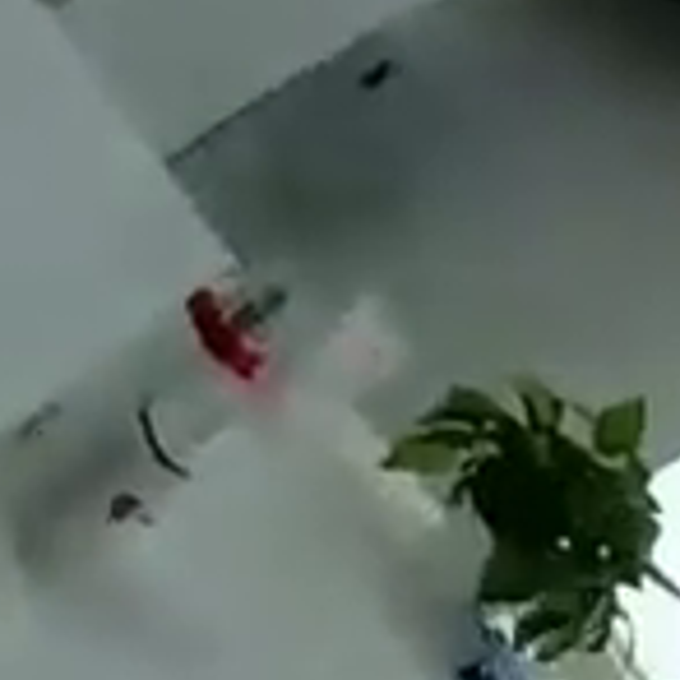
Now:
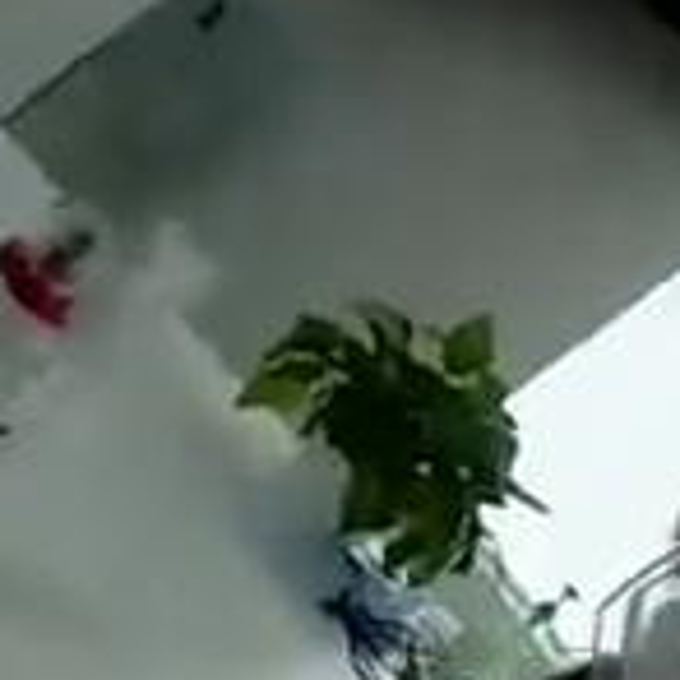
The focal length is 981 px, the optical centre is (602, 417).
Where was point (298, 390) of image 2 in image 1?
[446, 458]
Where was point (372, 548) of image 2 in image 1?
[506, 620]
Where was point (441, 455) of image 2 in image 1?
[583, 533]
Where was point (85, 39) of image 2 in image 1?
[247, 91]
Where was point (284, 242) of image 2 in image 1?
[441, 310]
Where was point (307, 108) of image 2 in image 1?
[464, 178]
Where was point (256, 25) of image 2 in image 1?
[419, 89]
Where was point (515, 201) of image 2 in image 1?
[666, 285]
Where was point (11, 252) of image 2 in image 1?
[203, 303]
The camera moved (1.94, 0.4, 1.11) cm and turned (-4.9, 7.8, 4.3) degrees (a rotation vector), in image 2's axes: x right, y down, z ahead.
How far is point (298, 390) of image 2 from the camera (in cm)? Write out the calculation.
In image 1: (446, 458)
Lens distortion: too large to triangulate
Estimated depth ≈ 126.6 cm
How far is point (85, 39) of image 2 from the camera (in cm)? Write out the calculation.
In image 1: (247, 91)
Lens distortion: too large to triangulate
Estimated depth ≈ 254.2 cm
